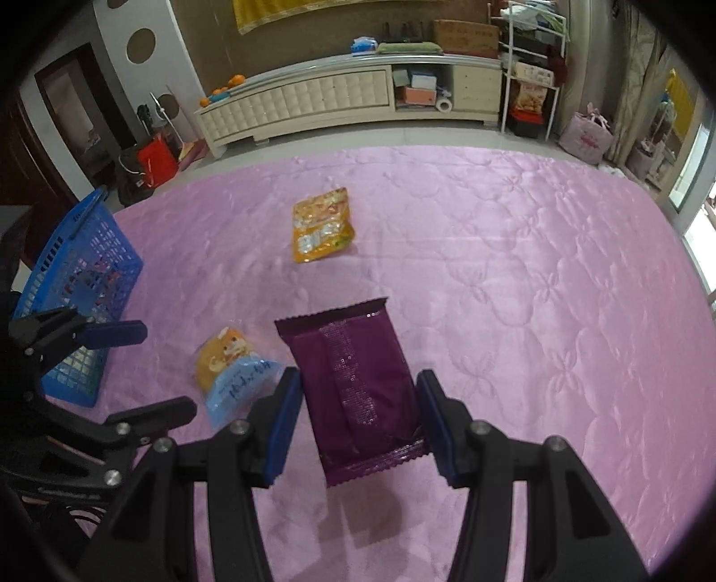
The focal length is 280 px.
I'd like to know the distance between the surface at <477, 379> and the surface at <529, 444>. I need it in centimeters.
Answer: 10.5 cm
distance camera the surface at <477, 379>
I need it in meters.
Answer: The surface at <477, 379> sits about 0.170 m away.
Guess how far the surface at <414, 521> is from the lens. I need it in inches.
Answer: Looks like 5.0 in.
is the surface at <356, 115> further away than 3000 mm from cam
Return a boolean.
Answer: False
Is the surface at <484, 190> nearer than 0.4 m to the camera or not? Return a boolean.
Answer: True
